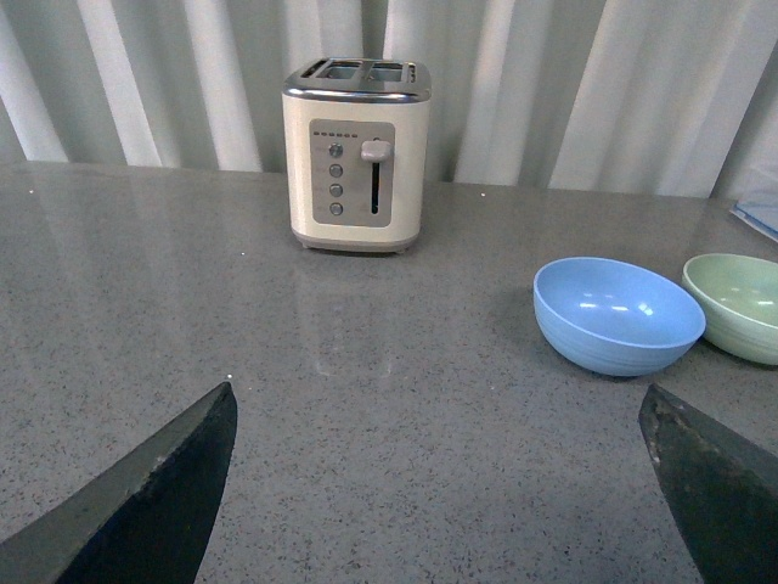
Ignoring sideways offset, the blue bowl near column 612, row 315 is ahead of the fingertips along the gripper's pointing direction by 12.1 inches.
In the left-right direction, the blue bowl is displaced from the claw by 7.9 inches right.
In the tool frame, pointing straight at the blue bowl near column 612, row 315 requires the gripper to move down.
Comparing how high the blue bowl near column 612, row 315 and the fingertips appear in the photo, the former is higher.
